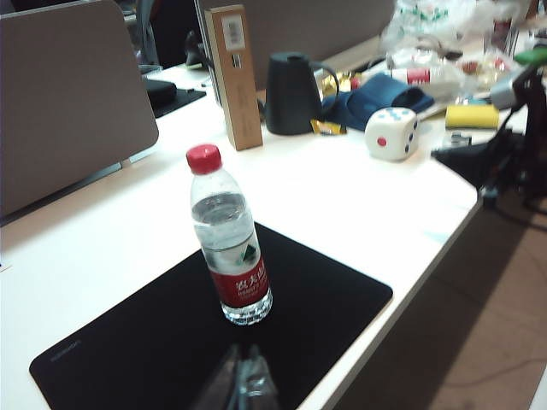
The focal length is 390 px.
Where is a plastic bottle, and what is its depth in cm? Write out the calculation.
Location: (229, 248)
Opposite edges: (200, 243), (254, 225)
Span in pixels = √((254 - 200)² + (243 - 225)²) = 57 px
Physical span ≈ 5.9 cm
Depth = focal length × physical span / span in pixels = 390 × 5.9 / 57 = 40.4 cm
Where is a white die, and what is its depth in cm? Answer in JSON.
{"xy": [392, 131], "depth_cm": 72.5}
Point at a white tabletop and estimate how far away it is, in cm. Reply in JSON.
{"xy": [342, 196], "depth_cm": 68.3}
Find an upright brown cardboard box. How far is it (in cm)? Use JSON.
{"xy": [232, 76], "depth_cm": 81.2}
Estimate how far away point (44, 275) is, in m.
0.602
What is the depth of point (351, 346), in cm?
42.8
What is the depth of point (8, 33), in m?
0.648
